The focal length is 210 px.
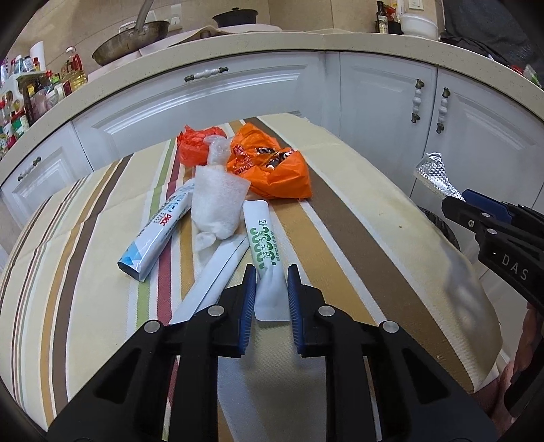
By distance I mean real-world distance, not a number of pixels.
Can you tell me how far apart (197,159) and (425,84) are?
21.06 inches

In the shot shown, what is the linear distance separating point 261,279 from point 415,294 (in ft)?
0.343

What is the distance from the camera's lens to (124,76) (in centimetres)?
31.8

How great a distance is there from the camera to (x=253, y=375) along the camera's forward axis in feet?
0.300

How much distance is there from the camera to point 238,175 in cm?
17.9

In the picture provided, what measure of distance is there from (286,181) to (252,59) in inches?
20.47

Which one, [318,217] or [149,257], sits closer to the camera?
[149,257]

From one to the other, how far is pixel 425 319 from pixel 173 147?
0.432m

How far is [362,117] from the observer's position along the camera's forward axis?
1.898ft

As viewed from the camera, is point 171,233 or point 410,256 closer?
point 410,256

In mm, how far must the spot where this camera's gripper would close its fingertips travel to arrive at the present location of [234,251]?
36

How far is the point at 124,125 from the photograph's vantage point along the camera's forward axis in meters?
0.407

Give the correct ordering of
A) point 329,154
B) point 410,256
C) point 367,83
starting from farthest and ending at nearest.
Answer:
1. point 367,83
2. point 329,154
3. point 410,256

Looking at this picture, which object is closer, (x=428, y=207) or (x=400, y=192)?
(x=400, y=192)

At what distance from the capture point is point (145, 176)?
0.276 metres

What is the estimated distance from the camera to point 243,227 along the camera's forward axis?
16.7 centimetres

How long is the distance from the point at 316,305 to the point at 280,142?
0.850ft

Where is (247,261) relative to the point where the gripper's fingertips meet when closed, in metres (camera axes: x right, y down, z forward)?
(-0.018, -0.005, 0.017)

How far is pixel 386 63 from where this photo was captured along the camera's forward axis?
38.7cm

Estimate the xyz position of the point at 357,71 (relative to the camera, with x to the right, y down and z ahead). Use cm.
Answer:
(26.1, -45.8, 49.2)

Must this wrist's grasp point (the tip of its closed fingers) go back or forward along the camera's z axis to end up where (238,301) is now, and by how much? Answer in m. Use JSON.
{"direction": "back", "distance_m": 0.046}

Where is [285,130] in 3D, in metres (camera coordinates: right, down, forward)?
(0.021, -0.153, 0.336)

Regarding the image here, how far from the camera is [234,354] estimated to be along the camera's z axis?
0.062 m

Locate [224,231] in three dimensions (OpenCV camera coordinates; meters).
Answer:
(-0.036, 0.009, 0.154)

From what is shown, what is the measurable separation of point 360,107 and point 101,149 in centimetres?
78.2

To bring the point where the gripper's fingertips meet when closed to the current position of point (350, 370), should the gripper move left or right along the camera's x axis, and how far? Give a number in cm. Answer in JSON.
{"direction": "right", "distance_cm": 2.3}

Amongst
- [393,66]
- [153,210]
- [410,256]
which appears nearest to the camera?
[410,256]
